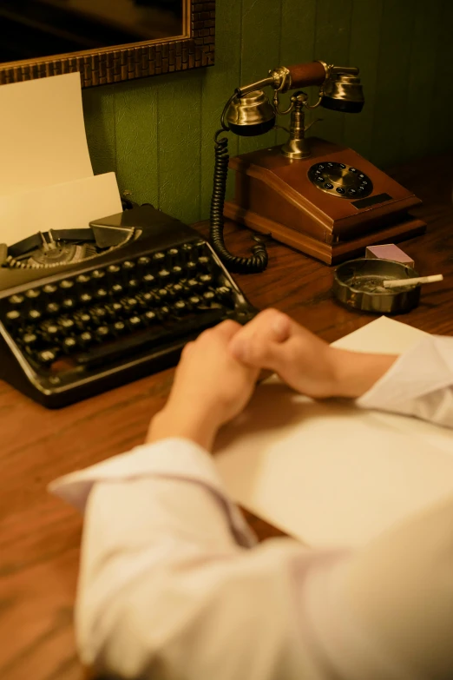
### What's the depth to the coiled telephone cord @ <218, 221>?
about 1644 millimeters

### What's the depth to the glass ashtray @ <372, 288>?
about 1533 millimeters

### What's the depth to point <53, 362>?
about 1341 millimeters

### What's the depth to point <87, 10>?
about 1515 millimeters

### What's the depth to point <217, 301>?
about 1449 millimeters

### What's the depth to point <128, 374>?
about 1334 millimeters

